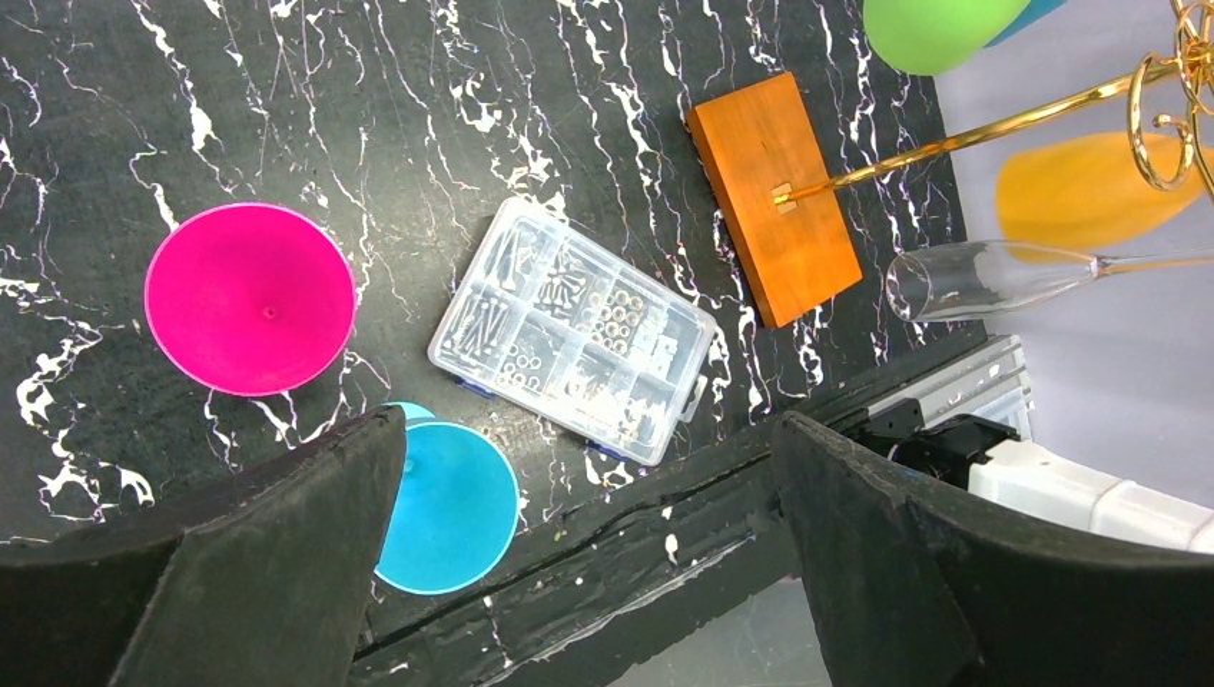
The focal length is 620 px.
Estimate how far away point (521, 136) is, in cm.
48.9
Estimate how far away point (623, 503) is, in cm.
53.5
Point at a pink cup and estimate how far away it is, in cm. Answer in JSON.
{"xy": [251, 279], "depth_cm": 33.0}
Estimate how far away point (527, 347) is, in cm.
45.3
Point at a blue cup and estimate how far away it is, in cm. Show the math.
Location: (453, 523)
Edges: (441, 593), (456, 423)
Apparent size = √((456 − 441)² + (593 − 423)²) = 171 px
Real size ≈ 8.3 cm
Depth = focal length × real size / apparent size = 620 × 8.3 / 171 = 30.1 cm
